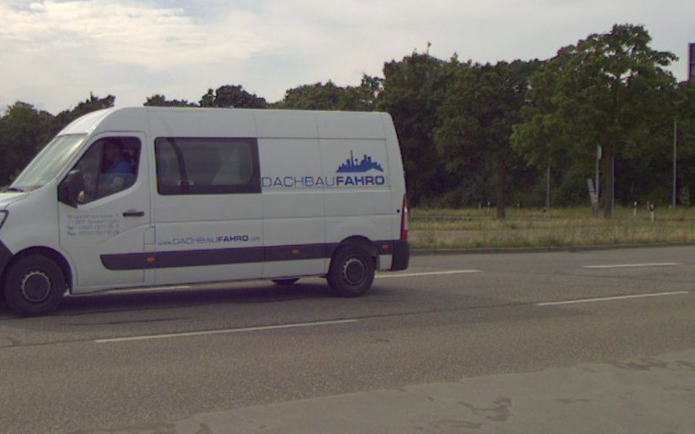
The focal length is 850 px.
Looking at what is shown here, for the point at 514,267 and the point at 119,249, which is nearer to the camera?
the point at 119,249

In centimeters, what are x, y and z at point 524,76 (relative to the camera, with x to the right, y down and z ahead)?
(981, -777, 5076)

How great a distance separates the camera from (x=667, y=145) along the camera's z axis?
85990 millimetres

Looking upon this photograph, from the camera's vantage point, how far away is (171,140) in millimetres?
10519

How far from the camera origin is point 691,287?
12925 mm

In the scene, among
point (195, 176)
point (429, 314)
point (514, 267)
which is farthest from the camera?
point (514, 267)

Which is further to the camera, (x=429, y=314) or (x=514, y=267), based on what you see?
(x=514, y=267)

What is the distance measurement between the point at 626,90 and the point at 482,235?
108 ft

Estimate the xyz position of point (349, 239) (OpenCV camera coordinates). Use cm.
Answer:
(0, 28, 1160)

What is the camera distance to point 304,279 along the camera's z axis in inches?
491

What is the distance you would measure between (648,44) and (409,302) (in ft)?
141

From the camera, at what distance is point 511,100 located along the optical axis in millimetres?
61836

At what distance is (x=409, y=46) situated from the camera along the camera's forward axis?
70.0 m

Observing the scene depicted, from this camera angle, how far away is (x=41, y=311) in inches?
354

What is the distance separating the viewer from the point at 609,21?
50615 mm

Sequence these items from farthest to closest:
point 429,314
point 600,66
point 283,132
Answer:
point 600,66 > point 283,132 > point 429,314

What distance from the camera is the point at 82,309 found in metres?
9.33

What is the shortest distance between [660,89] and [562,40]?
21.3 ft

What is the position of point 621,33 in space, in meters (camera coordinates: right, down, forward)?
(14.79, -9.85, 49.95)

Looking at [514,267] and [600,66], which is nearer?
[514,267]

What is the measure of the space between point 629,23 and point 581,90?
4.48 m

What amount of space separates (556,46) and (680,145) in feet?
132

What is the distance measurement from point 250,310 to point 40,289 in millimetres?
3345
